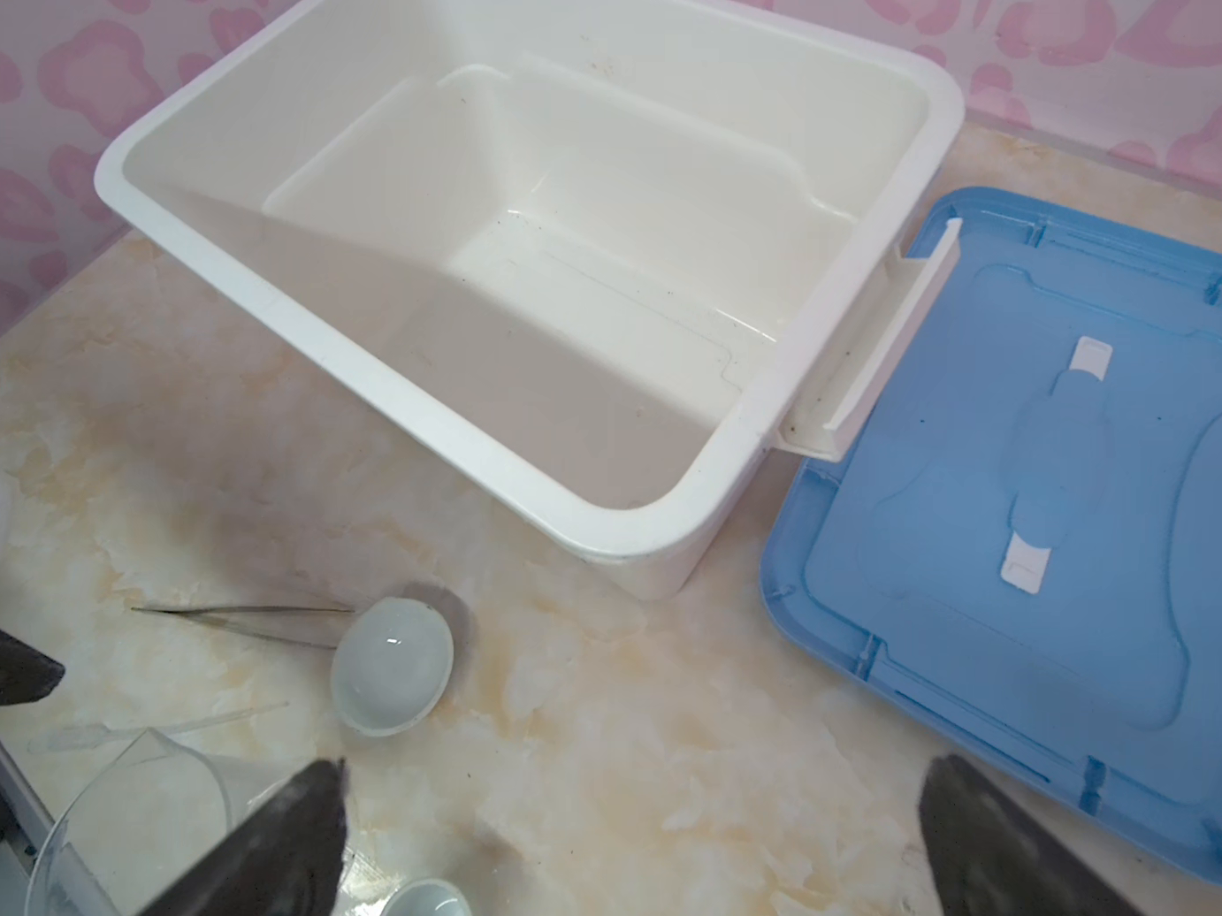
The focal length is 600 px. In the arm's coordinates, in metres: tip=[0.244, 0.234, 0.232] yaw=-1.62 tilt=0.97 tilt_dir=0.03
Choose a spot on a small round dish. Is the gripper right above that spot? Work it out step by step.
Small round dish: pixel (391, 666)
Where the gripper would land: (679, 794)
Offset right in the picture ≈ -0.156 m
Offset up in the picture ≈ 0.060 m
Picture right, in the arm's axes = (cos(yaw), sin(yaw)) = (cos(-1.62), sin(-1.62)) = (-0.049, -0.999)
Picture up, in the arm's axes = (-sin(yaw), cos(yaw)) = (0.999, -0.049)
Move = offset right × picture right + offset up × picture up = -0.156 × (-0.049, -0.999) + 0.060 × (0.999, -0.049) = (0.068, 0.153) m
Goal = tip + move = (0.244, 0.234) + (0.068, 0.153) = (0.312, 0.387) m
Distance to move = √(0.068² + 0.153²) = 0.167 m
Lined up (within 0.02 m)? 0.167 ≥ 0.02, so no
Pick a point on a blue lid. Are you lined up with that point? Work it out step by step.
Blue lid: pixel (1063, 552)
Where the gripper would land: (679, 794)
Offset right in the picture ≈ 0.209 m
Offset up in the picture ≈ 0.103 m
Picture right, in the arm's axes = (cos(yaw), sin(yaw)) = (cos(-1.62), sin(-1.62)) = (-0.049, -0.999)
Picture up, in the arm's axes = (-sin(yaw), cos(yaw)) = (0.999, -0.049)
Move = offset right × picture right + offset up × picture up = 0.209 × (-0.049, -0.999) + 0.103 × (0.999, -0.049) = (0.093, -0.214) m
Goal = tip + move = (0.244, 0.234) + (0.093, -0.214) = (0.337, 0.020) m
Distance to move = √(0.093² + (-0.214)²) = 0.233 m
Lined up (within 0.02 m)? 0.233 ≥ 0.02, so no
